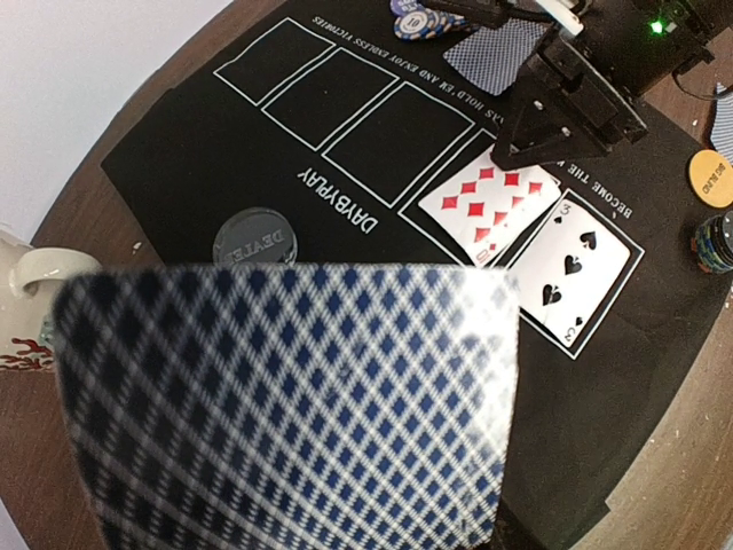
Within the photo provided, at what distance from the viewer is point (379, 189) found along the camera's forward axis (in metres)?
0.26

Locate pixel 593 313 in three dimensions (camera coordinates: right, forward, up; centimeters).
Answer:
(13.6, 21.6, -1.7)

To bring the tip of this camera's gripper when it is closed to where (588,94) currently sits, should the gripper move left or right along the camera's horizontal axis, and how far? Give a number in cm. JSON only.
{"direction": "right", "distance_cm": 9.9}

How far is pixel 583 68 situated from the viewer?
0.14m

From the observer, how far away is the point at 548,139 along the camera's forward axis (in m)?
0.20

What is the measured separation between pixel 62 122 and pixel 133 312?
444 millimetres

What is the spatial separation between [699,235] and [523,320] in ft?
0.50

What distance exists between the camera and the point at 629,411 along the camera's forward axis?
0.20 metres

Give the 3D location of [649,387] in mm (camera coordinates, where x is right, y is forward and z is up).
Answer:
(174, 199, -65)

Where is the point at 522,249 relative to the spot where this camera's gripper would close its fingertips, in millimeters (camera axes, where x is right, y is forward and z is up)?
(93, 143, 76)

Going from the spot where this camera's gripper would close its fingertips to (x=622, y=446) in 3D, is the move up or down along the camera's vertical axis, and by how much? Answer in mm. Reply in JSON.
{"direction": "down", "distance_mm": 46}

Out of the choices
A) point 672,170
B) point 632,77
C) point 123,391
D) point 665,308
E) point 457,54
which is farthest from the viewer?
point 457,54

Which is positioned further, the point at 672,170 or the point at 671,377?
the point at 672,170

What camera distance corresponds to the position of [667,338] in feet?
0.67

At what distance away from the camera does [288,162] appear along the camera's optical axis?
0.28 meters

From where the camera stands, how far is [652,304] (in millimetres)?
212

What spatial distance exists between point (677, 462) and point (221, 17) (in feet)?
2.01

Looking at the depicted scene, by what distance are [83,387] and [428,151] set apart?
262mm

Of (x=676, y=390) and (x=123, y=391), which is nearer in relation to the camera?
(x=123, y=391)

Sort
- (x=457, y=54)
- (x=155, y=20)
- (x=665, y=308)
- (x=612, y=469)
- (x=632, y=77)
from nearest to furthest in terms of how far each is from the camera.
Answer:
(x=632, y=77) → (x=612, y=469) → (x=665, y=308) → (x=457, y=54) → (x=155, y=20)

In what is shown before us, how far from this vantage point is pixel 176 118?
0.975ft

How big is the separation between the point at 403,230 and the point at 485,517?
20.3 centimetres

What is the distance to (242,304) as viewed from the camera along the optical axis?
0.136ft

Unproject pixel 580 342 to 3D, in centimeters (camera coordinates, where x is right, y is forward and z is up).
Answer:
(12.4, 21.3, -3.4)

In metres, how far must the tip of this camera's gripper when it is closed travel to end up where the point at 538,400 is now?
0.15

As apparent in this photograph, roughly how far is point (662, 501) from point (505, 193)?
9.39 inches
